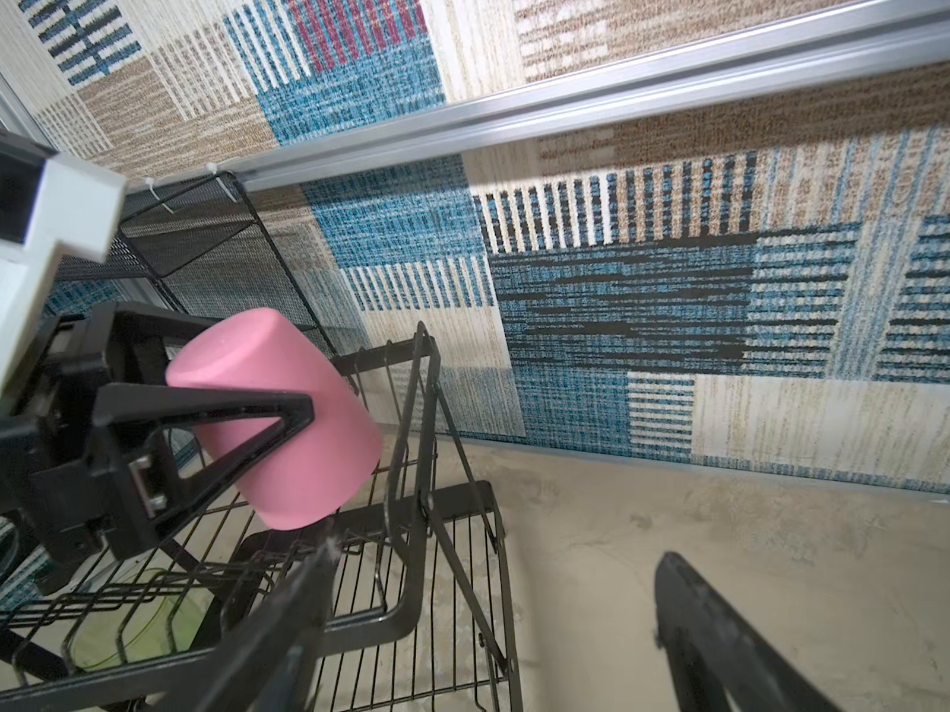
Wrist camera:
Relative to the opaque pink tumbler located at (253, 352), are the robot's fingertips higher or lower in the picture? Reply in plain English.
In the picture, the robot's fingertips appear lower than the opaque pink tumbler located at (253, 352).
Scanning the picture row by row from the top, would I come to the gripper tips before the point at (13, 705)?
Yes.
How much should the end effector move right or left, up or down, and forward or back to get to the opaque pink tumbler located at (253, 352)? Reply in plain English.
In gripper coordinates, the offset from the fingertips to the opaque pink tumbler located at (253, 352) is 11.6 centimeters left, 0.4 centimeters up and 10.6 centimeters forward.
